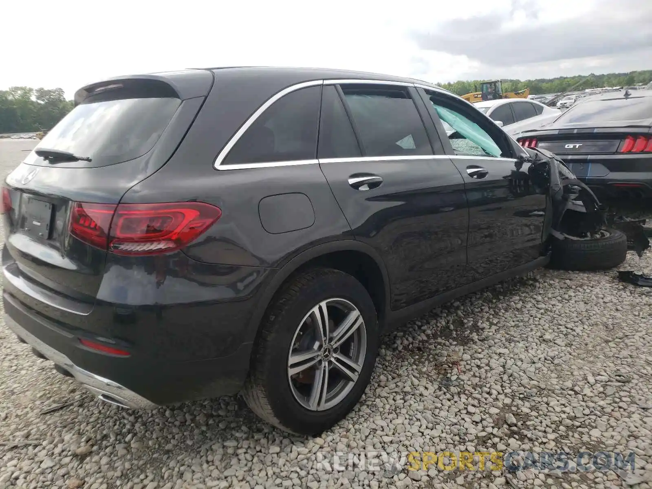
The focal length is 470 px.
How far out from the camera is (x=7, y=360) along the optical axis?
3193mm

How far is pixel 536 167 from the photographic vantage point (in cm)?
380

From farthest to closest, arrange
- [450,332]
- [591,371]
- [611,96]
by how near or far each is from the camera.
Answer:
1. [611,96]
2. [450,332]
3. [591,371]

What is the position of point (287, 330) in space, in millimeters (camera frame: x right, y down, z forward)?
(-174, 383, 2090)

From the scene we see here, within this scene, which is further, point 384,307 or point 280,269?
point 384,307

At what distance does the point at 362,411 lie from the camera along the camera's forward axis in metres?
2.57

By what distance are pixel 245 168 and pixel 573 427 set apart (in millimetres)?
2092

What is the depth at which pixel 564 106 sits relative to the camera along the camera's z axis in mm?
27219

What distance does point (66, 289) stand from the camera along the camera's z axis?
1927 mm

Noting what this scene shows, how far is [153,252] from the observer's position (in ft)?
5.74

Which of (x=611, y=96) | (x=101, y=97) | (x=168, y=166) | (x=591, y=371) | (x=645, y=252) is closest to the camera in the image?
(x=168, y=166)

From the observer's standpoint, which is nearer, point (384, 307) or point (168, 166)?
point (168, 166)

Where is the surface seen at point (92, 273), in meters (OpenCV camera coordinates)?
(-0.91, 0.11, 1.81)

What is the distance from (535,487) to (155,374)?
5.55 ft

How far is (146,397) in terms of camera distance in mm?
1881

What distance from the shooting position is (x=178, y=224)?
5.84ft

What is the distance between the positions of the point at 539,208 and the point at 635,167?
2251mm

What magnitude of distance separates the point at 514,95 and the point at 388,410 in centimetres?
3823

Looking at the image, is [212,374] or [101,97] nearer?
[212,374]

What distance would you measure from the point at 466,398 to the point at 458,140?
175cm

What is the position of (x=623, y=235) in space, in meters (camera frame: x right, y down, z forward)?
(2.95, -0.09, 4.64)

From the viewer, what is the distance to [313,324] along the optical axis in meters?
2.26

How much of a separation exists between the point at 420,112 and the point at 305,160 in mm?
1106
